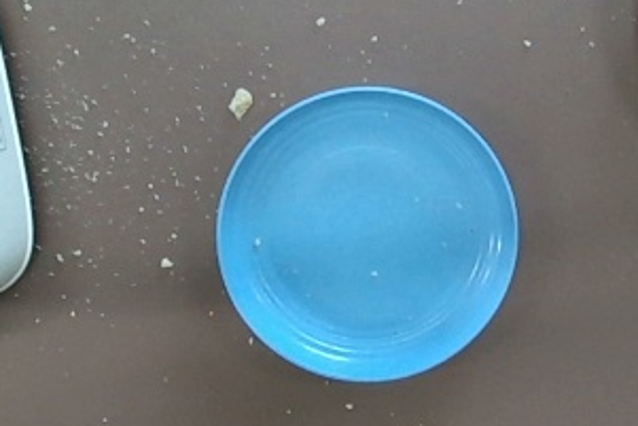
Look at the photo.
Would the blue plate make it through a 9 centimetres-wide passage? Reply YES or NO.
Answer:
NO
